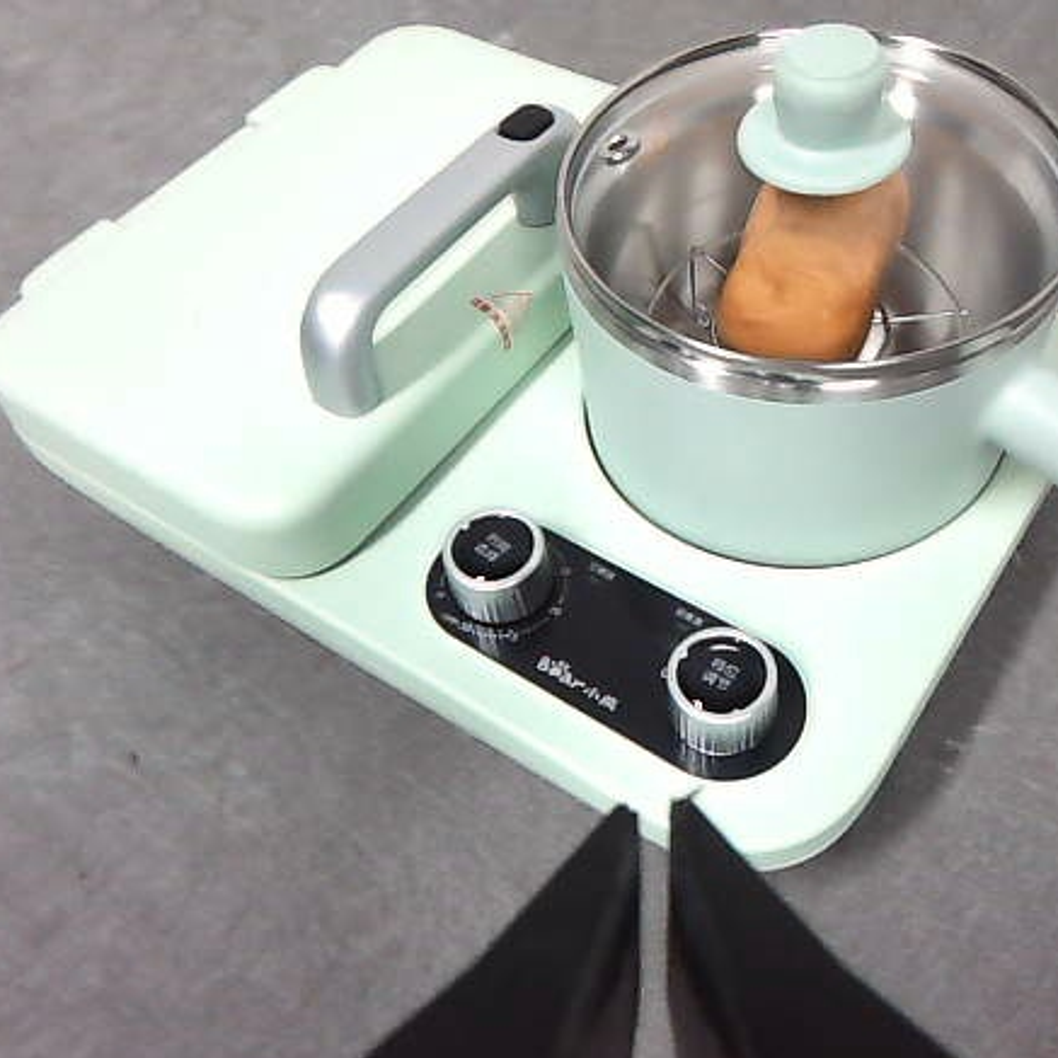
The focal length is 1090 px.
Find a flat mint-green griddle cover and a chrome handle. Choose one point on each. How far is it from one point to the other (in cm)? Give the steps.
Flat mint-green griddle cover: pixel (219, 340), depth ≈ 38.3 cm
Chrome handle: pixel (400, 269), depth ≈ 34.6 cm
Difference in the image plane ≈ 7.3 cm
Depth difference = 38.3 − 34.6 = 3.7 cm
Total distance = √(difference in the image plane² + depth difference²) = √(7.3² + 3.7²) = 8.2 cm
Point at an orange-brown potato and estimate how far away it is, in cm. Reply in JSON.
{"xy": [812, 269], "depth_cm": 32.7}
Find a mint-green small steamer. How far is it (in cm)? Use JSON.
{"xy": [788, 461], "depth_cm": 31.4}
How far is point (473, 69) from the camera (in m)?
0.467
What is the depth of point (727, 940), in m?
0.089
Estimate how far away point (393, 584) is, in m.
0.361
